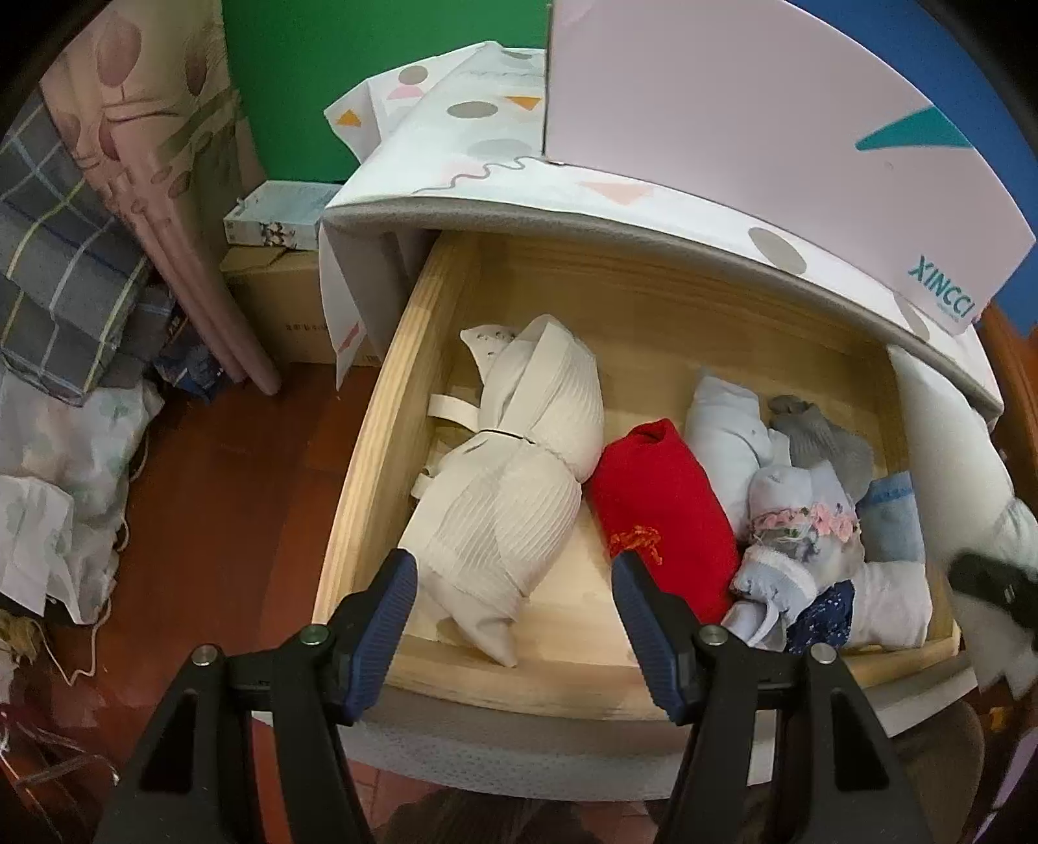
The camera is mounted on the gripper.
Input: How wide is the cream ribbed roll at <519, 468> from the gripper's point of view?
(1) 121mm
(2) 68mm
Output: 2
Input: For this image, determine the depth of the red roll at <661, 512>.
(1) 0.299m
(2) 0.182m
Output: 2
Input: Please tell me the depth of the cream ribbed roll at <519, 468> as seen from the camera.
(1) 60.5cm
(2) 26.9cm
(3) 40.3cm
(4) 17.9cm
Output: 4
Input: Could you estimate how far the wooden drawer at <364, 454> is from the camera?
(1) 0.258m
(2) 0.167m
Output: 2
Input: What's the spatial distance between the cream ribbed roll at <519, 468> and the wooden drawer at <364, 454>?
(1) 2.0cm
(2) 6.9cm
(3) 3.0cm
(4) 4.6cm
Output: 2
